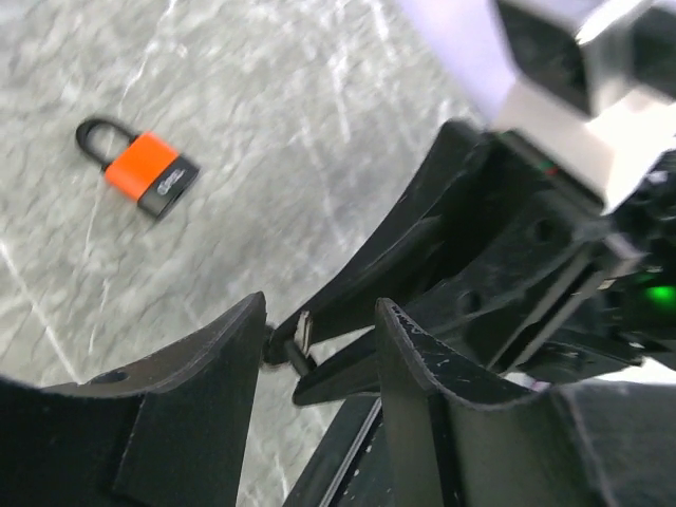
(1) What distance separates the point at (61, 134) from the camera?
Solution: The point at (61, 134) sits about 0.259 m away.
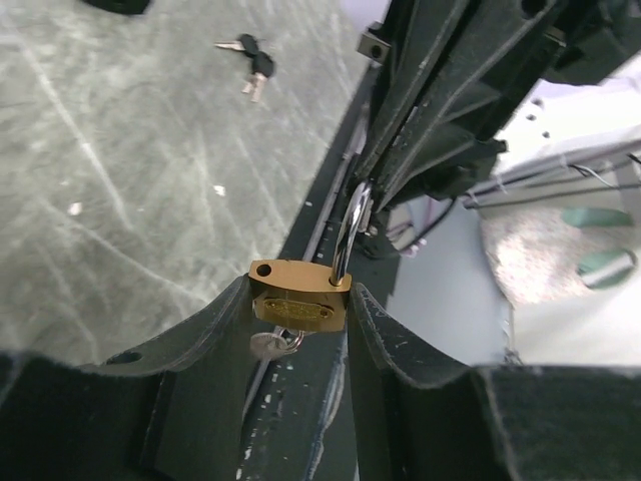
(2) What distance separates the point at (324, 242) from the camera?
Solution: The point at (324, 242) sits about 0.388 m away.
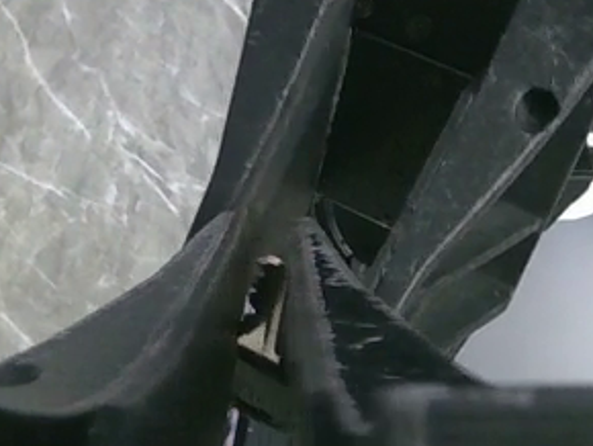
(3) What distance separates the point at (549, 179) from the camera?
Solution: The point at (549, 179) sits about 0.162 m away.
